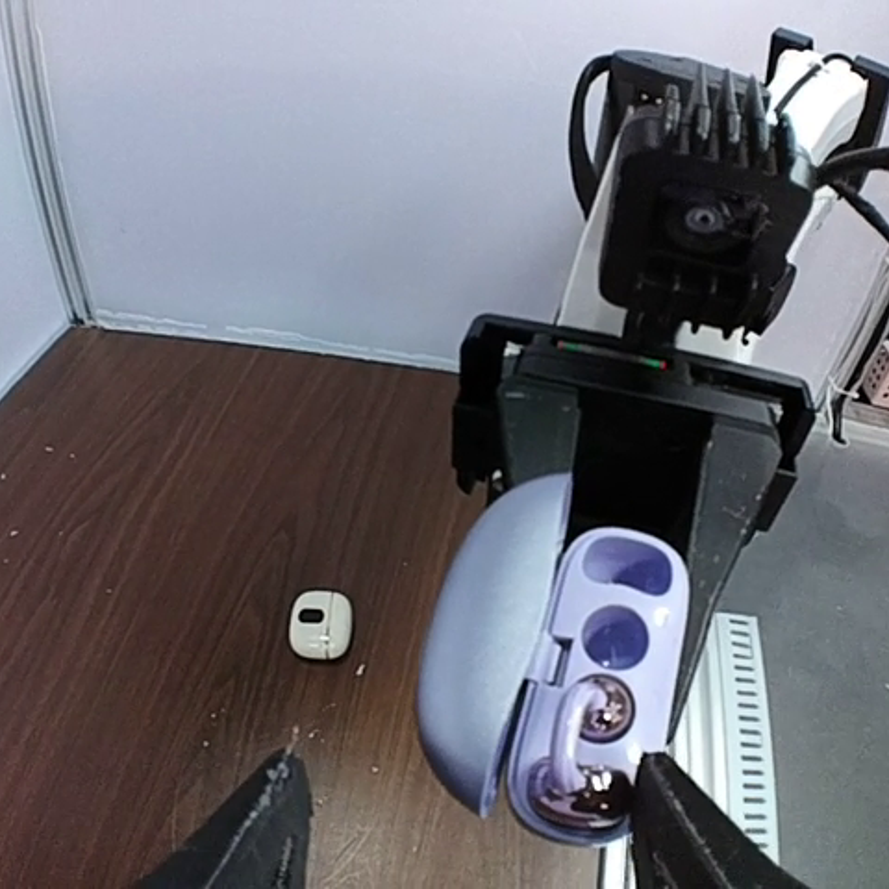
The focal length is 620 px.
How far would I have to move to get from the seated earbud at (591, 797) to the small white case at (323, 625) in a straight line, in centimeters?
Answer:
around 36.1cm
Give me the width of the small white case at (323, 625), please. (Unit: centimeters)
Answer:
around 4.6cm
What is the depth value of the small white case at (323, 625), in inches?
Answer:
around 16.9in
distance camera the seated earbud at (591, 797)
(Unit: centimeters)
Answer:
around 9.3cm
